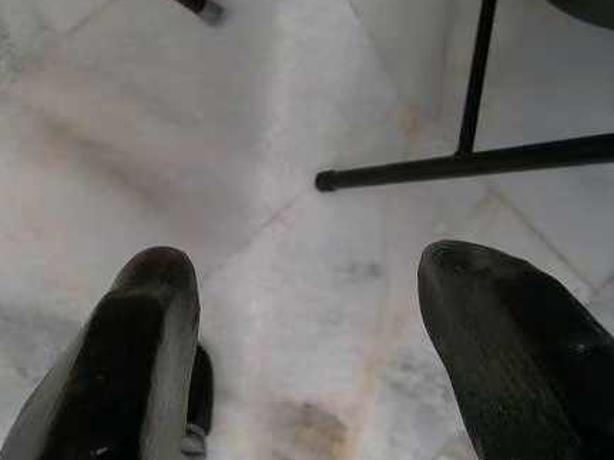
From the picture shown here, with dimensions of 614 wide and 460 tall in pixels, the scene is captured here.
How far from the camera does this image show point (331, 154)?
2.237 ft

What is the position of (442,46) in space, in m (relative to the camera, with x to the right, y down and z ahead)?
(0.164, -0.225, 0.721)

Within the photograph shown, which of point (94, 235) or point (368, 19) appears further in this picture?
point (368, 19)

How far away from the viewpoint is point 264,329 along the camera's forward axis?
650 mm

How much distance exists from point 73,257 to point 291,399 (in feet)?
0.962

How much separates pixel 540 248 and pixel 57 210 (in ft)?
1.859

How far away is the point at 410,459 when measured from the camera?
66.3 centimetres

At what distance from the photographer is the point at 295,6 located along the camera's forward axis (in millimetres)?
697

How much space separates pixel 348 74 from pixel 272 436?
430 mm

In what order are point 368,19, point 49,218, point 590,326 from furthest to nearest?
point 368,19
point 49,218
point 590,326

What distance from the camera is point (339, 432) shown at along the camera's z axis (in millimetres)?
653

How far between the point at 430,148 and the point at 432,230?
9.7cm

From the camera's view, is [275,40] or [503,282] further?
[275,40]

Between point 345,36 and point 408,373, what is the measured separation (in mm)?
406

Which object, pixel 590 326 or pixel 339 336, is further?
pixel 339 336

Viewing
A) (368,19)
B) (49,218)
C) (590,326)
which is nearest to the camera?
(590,326)

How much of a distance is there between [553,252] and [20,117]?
64.6cm

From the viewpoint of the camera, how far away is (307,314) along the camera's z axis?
0.659 metres

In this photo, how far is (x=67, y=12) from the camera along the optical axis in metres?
0.654

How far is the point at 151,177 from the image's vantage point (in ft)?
2.121

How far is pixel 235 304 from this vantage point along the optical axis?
0.647 meters

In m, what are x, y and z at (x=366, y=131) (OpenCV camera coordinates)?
(0.069, -0.116, 0.692)

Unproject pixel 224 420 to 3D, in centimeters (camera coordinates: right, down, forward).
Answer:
(-9.3, 21.3, 63.5)
